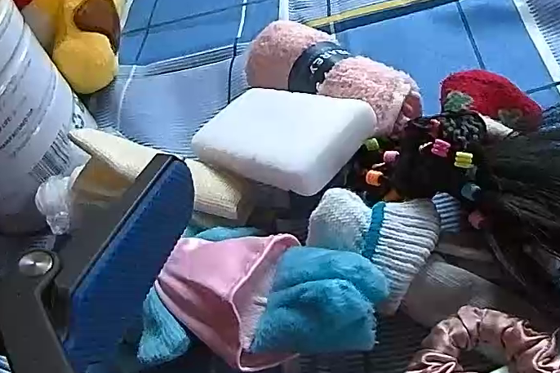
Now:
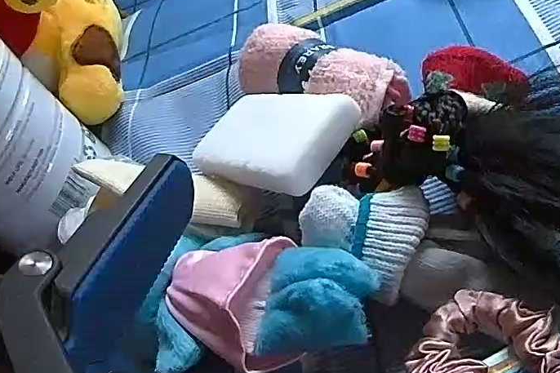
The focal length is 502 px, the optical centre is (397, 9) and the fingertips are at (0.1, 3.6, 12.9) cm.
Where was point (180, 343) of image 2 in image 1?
[169, 331]
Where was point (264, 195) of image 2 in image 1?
[263, 190]
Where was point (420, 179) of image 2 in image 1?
[431, 194]
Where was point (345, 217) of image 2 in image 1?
[358, 222]
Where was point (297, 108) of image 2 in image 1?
[312, 109]
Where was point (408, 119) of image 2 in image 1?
[433, 133]
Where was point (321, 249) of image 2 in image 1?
[332, 251]
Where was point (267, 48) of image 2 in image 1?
[282, 44]
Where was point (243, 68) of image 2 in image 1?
[253, 61]
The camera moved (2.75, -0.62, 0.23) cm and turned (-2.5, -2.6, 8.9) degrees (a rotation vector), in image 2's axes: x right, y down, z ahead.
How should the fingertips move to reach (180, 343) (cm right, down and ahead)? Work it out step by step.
Same point in image 1: (169, 331)
Lens distortion: too large to triangulate
Depth ≈ 16.6 cm
Right of the camera ≈ -9.4 cm
Down from the camera ≈ 14.4 cm
From the fingertips = (right, down, depth) - fingertips = (-9.4, 14.4, 16.6) - (0.1, 3.6, 12.9) = (-9.5, 10.8, 3.7) cm
Would closing now pinch that exact spot? no
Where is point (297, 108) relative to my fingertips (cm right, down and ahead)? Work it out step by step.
Same point in image 1: (312, 109)
Lens distortion: small
Without the rotation = (312, 109) rotated by (2.5, 2.6, -8.9) degrees = (350, 96)
Disparity in x = 350 - 297 = 53 px
Pixels from centre = 350 - 397 = -47 px
Depth = (focal length · move right - pixels from centre · move ahead) / disparity = (502 · 2.75 - (-47) · 0.23) / 53 = (1380.5 - (-10.81)) / 53 = 1391.31 / 53 = 26.3 cm
Right of the camera ≈ -5.3 cm
Down from the camera ≈ 5.4 cm
From the fingertips = (right, down, depth) - fingertips = (-5.3, 5.4, 26.3) - (0.1, 3.6, 12.9) = (-5.4, 1.8, 13.4) cm
Would closing now pinch that exact spot? no
